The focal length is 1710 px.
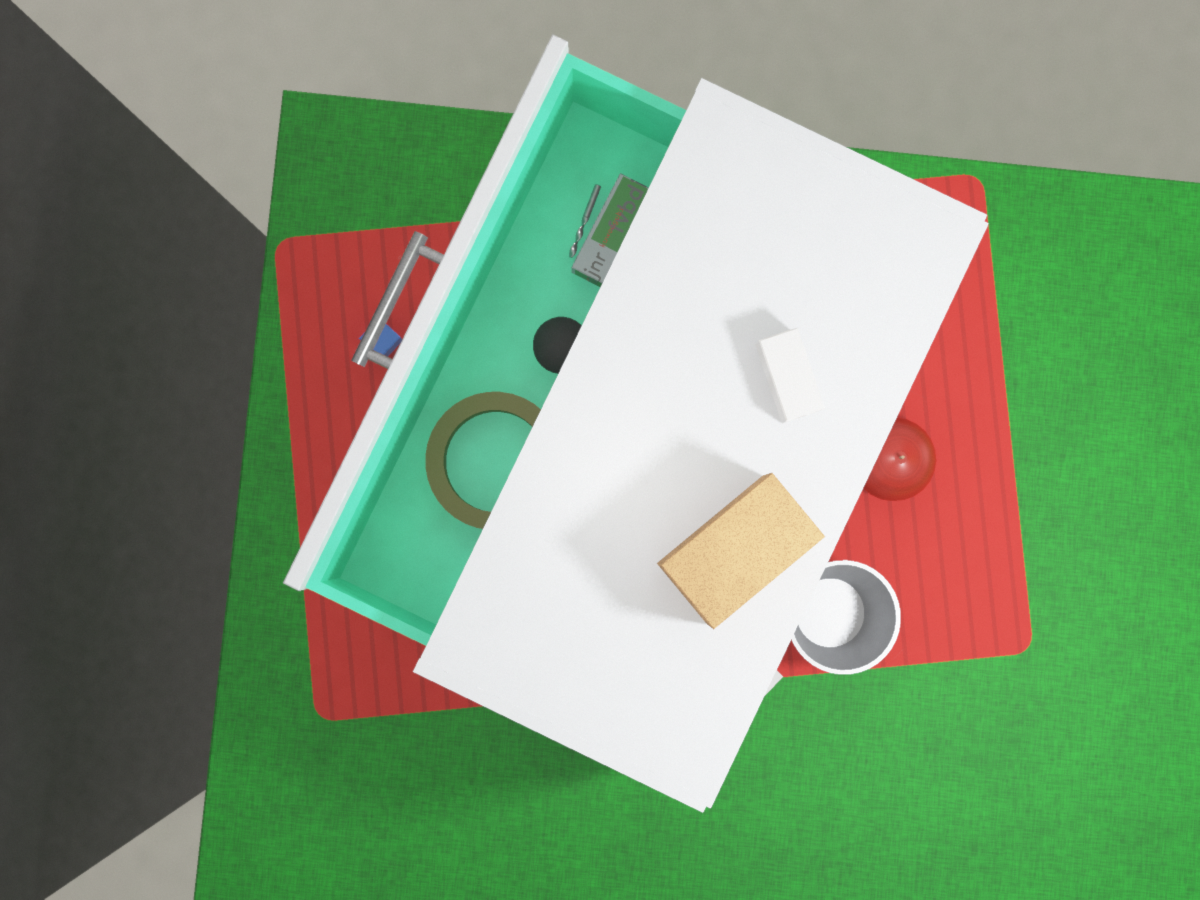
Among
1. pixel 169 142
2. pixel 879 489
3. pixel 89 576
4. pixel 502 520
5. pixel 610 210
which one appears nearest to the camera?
pixel 502 520

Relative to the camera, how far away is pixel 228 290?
7.019ft

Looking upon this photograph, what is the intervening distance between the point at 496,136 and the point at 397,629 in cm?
47.3

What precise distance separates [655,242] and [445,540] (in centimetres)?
28.7

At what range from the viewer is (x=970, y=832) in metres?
1.426

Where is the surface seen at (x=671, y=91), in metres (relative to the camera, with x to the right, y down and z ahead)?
(0.101, -0.507, 2.410)

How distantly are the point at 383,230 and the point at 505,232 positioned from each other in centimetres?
20.2

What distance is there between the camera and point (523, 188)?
1261mm

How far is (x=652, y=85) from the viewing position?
7.907ft

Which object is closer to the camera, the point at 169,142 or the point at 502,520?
the point at 502,520

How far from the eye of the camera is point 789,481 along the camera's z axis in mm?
1165

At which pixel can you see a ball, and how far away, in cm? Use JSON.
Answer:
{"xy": [555, 342], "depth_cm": 125.5}

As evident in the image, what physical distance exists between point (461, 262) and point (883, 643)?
466 millimetres

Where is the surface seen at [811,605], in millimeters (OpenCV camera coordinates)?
(177, 130, 1430)

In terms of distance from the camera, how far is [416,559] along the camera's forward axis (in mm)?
1289

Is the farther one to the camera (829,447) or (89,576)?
(89,576)

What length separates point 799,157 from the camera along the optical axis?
1.175 m

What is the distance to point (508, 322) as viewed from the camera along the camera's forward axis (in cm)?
129.8
